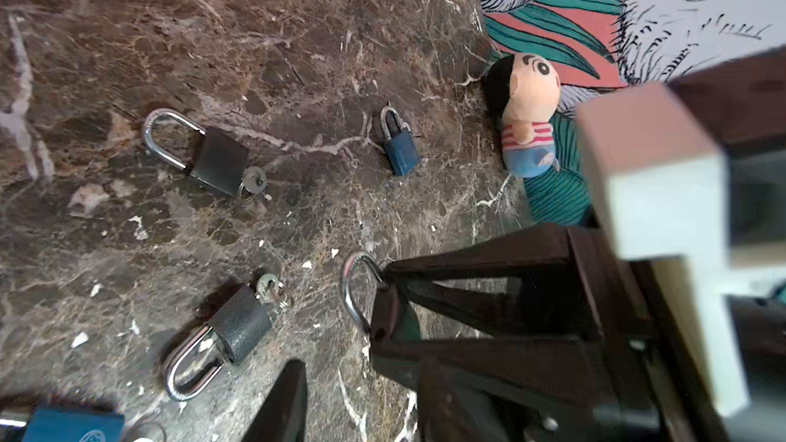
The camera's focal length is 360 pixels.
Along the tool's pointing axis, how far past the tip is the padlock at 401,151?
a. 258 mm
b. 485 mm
a

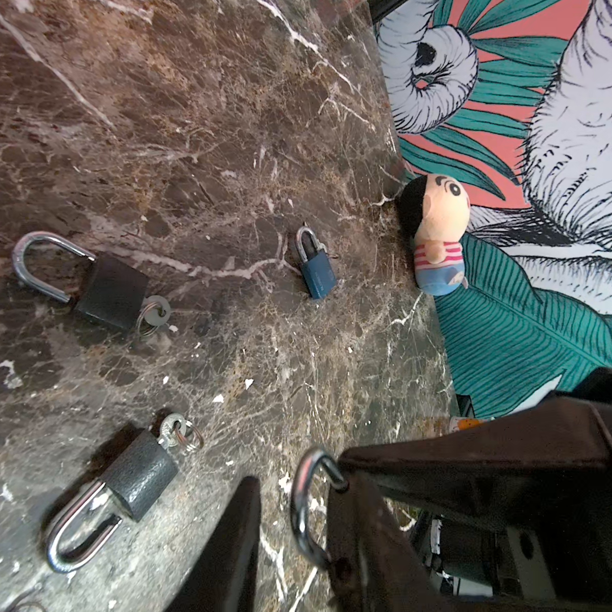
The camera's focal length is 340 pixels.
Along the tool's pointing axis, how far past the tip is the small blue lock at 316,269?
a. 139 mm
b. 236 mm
b

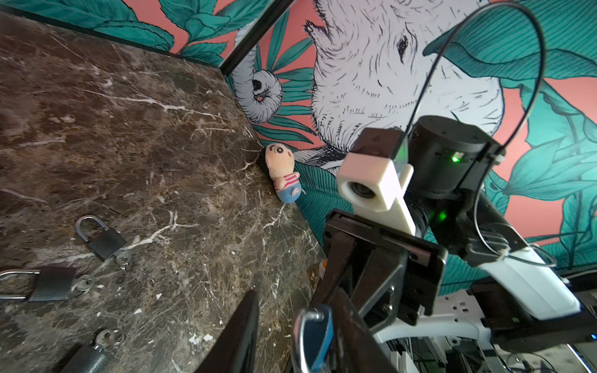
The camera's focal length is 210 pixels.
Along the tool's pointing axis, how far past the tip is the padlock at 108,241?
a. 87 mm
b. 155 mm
b

